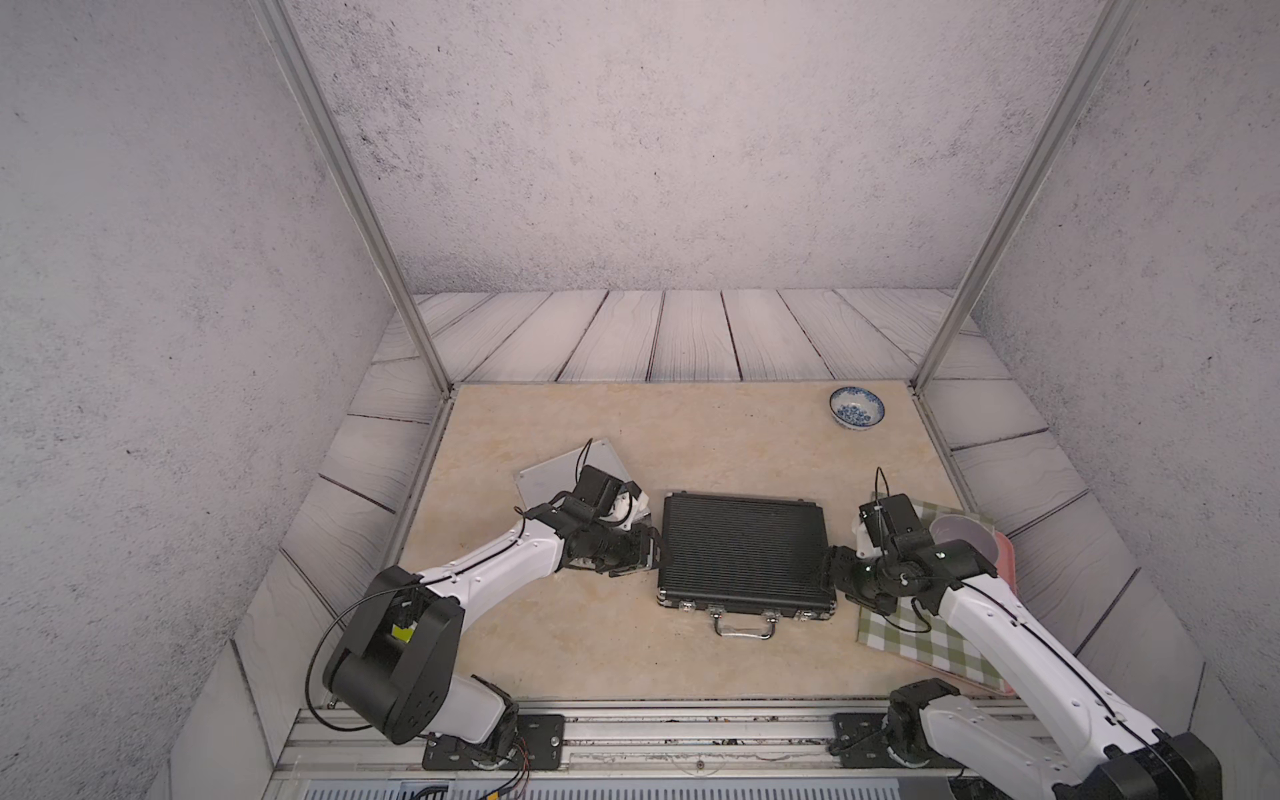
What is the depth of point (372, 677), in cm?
44.0
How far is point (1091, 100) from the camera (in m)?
0.77
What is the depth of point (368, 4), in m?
0.72
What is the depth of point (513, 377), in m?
1.26
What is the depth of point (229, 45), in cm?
64.9
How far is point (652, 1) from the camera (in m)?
0.72
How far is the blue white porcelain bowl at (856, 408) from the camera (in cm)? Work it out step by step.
Real span ≈ 12.0 cm
Edges: (831, 396), (880, 420)
Span in pixels = sqrt((880 - 831)^2 + (420 - 396)^2) = 55 px
Focal length ≈ 500 px
Depth = focal length * real span / span in pixels = 500 * 12.0 / 55 = 109.1 cm
